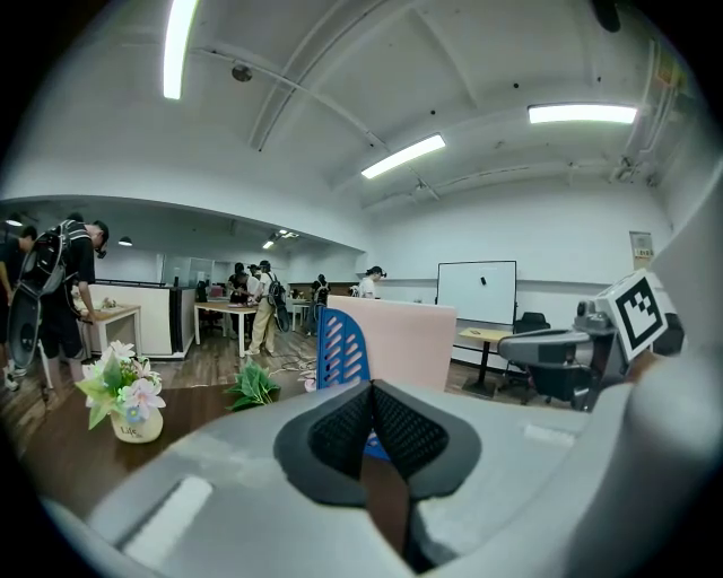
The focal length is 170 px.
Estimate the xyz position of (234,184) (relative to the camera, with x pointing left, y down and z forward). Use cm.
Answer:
(189.7, -157.5, 181.8)

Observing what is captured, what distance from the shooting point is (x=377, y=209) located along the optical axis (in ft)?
11.397

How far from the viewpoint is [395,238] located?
10.881 feet

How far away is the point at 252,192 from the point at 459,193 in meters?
3.298

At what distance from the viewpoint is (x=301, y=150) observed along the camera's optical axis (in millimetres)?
2176

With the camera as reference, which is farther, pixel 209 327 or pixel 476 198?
pixel 209 327

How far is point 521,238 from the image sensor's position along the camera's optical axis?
1885 mm

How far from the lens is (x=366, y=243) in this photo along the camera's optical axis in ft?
12.111

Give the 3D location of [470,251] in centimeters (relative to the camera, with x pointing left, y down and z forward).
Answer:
(-161.7, -68.0, 239.6)

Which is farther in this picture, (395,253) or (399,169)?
(395,253)

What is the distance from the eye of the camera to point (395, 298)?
333.1 cm

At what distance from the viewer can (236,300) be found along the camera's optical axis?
2.693m

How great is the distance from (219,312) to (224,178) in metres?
2.555

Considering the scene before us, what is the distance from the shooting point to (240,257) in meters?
4.748

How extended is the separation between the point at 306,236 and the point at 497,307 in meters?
3.257

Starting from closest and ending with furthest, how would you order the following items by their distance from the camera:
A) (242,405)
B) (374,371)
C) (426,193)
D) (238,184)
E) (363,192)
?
(374,371) < (242,405) < (238,184) < (426,193) < (363,192)

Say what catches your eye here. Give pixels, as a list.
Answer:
- bench (57, 457)

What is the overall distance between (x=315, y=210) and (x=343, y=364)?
3102 millimetres
